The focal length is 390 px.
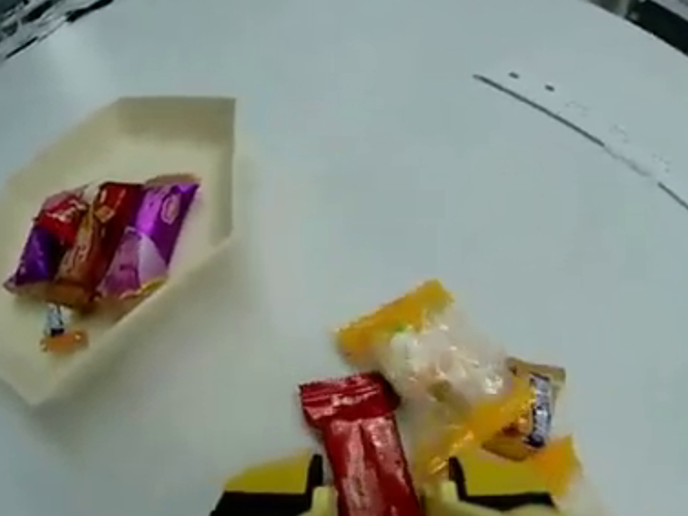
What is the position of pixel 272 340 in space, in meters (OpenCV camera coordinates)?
(-0.030, 0.034, 0.158)

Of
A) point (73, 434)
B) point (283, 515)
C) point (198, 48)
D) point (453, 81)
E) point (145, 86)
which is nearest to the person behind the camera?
point (283, 515)

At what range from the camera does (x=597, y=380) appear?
0.137 m

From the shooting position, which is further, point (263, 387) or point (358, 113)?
point (358, 113)

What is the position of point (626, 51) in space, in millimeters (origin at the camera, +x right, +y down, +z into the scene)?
(390, -308, 380)

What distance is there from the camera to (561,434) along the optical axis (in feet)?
0.410

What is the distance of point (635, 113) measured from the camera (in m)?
0.271

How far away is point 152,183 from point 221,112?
59 mm

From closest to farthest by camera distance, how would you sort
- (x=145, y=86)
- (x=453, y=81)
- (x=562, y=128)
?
1. (x=562, y=128)
2. (x=453, y=81)
3. (x=145, y=86)

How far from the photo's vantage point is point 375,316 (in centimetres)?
15.3

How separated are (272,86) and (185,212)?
0.148 meters

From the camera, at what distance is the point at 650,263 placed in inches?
6.74

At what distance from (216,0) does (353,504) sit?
0.651 m

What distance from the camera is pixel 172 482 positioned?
123 millimetres

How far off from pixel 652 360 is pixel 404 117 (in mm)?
213

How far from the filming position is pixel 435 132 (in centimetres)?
23.8

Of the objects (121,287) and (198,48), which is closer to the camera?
(121,287)

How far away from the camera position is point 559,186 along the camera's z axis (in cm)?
20.7

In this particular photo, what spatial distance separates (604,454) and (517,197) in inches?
5.71

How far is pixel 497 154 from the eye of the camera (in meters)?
0.224

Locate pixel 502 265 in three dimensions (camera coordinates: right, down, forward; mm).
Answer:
(76, 3, 175)

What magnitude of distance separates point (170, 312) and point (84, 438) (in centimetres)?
7.6

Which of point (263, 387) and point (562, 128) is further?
point (562, 128)
